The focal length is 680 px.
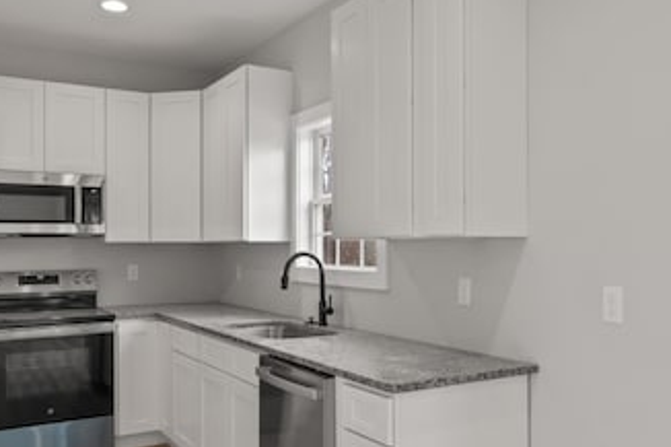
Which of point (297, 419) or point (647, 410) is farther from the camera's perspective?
point (297, 419)

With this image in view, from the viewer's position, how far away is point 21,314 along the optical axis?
4.45 metres

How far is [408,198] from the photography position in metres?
2.73

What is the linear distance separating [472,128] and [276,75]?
2180mm

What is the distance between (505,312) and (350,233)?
2.63 ft

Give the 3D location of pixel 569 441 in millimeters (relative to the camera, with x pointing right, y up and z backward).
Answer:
(844, -788, -2371)

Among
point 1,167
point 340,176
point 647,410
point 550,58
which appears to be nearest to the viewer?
point 647,410

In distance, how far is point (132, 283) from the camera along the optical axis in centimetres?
517

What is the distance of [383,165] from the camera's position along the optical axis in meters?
2.87

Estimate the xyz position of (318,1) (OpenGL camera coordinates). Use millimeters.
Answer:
(-97, 1279, -4003)

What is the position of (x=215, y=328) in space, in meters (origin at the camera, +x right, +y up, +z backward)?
(-0.65, -0.58, -3.68)

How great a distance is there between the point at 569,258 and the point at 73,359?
318 cm

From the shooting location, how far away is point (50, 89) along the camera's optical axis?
4.60 m

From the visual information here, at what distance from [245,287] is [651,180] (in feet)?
11.1

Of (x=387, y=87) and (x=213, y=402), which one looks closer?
(x=387, y=87)

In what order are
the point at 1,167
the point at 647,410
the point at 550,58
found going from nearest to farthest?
the point at 647,410 → the point at 550,58 → the point at 1,167

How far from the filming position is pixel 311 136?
4324 mm

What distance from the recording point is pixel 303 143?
4355 millimetres

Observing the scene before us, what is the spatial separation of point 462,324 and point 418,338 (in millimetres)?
329

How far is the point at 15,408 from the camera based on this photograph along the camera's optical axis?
160 inches

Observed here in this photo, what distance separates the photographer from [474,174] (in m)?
2.49

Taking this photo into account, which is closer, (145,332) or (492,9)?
(492,9)

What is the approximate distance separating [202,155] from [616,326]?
11.1 ft
